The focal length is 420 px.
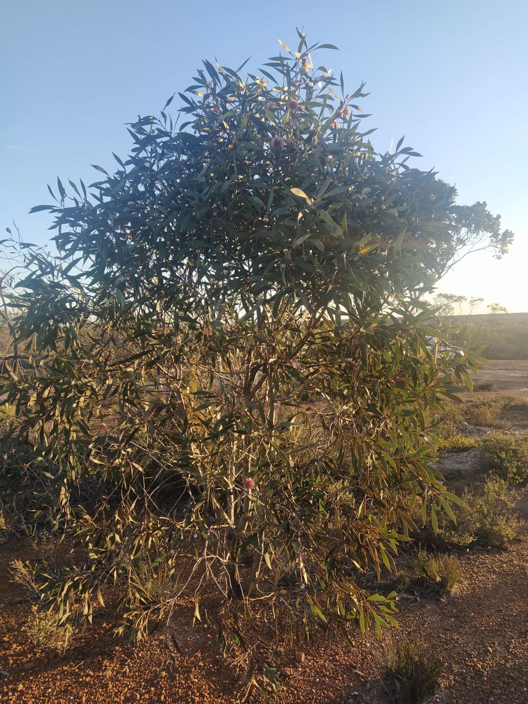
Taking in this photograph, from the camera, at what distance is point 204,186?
2.01m

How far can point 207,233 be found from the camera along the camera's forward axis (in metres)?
2.09

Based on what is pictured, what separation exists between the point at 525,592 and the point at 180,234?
3.63 meters

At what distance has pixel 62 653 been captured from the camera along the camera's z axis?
2613 mm

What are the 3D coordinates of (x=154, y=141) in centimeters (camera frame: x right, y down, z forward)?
(-54, -104, 205)

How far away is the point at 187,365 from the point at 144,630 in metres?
1.73

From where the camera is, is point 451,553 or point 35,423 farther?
point 451,553

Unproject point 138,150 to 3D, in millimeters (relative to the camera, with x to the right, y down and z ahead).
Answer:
(-618, -997, 2057)

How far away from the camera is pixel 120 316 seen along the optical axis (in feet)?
7.28

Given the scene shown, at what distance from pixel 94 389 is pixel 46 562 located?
7.61 ft

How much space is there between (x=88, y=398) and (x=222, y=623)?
1.56 meters

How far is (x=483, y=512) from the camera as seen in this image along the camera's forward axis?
421cm

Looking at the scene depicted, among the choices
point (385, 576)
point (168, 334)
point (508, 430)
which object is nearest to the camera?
point (168, 334)

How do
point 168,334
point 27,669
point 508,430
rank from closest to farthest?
point 168,334, point 27,669, point 508,430

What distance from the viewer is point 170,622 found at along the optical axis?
2920mm

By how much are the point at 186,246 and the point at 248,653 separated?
2.24 m

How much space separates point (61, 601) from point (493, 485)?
177 inches

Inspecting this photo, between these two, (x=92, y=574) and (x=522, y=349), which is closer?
(x=92, y=574)

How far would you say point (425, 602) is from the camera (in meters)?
3.15

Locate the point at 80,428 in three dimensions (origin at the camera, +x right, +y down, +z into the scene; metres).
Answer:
(-1.06, 0.44, 2.39)

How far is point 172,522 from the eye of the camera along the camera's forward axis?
2.47m

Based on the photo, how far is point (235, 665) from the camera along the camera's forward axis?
2488mm

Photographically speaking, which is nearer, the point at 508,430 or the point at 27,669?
the point at 27,669
